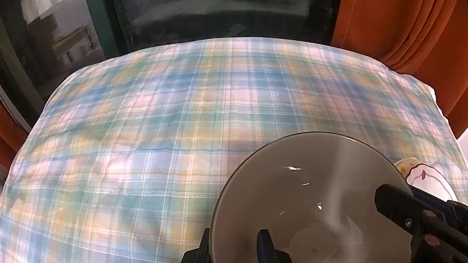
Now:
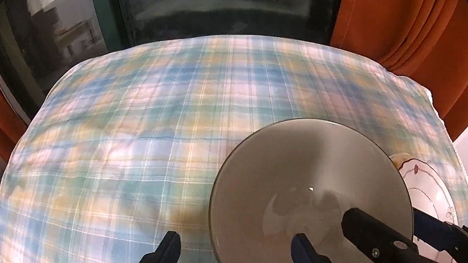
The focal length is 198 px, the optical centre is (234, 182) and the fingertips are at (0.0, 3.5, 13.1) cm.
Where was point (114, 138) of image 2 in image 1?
[112, 149]
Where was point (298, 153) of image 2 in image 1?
[304, 166]
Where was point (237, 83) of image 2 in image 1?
[237, 89]
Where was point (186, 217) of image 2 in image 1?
[188, 234]
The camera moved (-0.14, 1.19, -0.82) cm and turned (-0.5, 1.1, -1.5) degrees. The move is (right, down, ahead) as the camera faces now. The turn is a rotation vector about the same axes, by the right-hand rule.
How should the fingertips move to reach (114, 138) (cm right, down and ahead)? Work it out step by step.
In image 1: (112, 149)
Lens distortion: too large to triangulate
Depth by eye ≈ 23.7 cm
Right of the camera ≈ -17.0 cm
Down from the camera ≈ -6.3 cm
From the fingertips = (right, down, depth) - fingertips = (-17.0, -6.3, 23.7) - (0.0, 3.5, 13.1) = (-17.0, -9.8, 10.6) cm
Between the fingers? no
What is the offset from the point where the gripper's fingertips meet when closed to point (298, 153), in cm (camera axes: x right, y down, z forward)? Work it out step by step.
In image 1: (304, 166)
Lens distortion: too large to triangulate
Depth by eye ≈ 13.6 cm
Right of the camera ≈ 4.6 cm
Down from the camera ≈ -2.1 cm
From the fingertips = (right, down, depth) - fingertips = (4.6, -2.1, 13.6) - (0.0, 3.5, 13.1) = (4.6, -5.6, 0.5) cm
Between the fingers? no
